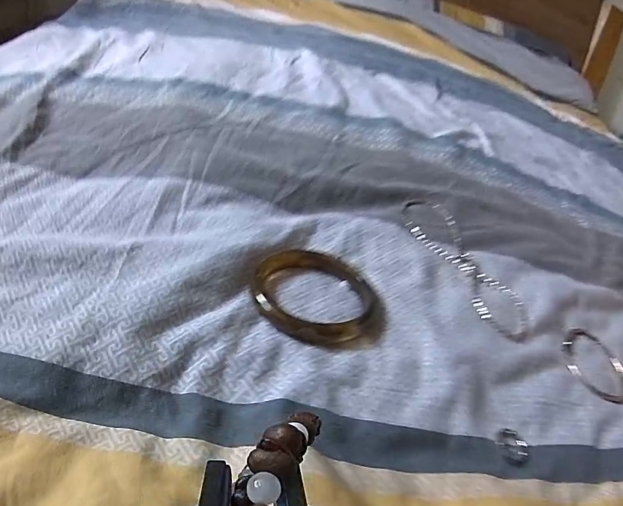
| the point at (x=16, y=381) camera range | 176mm |
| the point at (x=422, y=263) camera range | 330mm |
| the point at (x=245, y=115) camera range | 479mm |
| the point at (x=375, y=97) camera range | 652mm |
